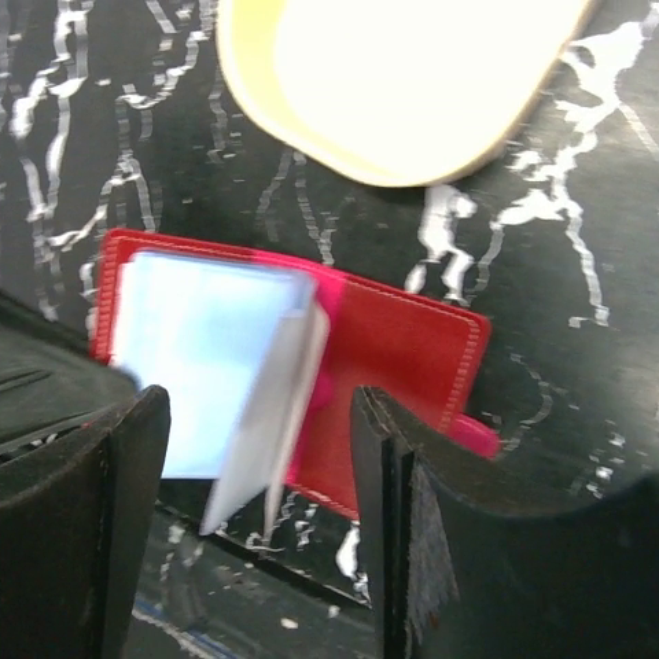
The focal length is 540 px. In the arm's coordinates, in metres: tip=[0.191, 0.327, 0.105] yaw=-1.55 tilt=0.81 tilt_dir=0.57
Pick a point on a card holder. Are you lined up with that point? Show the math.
Card holder: pixel (413, 346)
Spot straight below the gripper: (360, 338)
Offset right in the image ≈ 0.022 m
Offset up in the image ≈ -0.001 m
Image right, in the arm's axes = (cos(yaw), sin(yaw)) = (cos(-1.55), sin(-1.55)) = (0.021, -1.000)
Image up, in the arm's axes = (-sin(yaw), cos(yaw)) = (1.000, 0.021)
Move = offset right * image right + offset up * image up = 0.022 * (0.021, -1.000) + (-0.001) * (1.000, 0.021) = (-0.001, -0.022) m
Target = tip + move = (0.191, 0.327) + (-0.001, -0.022) = (0.190, 0.305) m
Length of the move = sqrt((-0.001)^2 + (-0.022)^2) = 0.022 m
Lined up (within 0.02 m)? 0.022 >= 0.02, so no
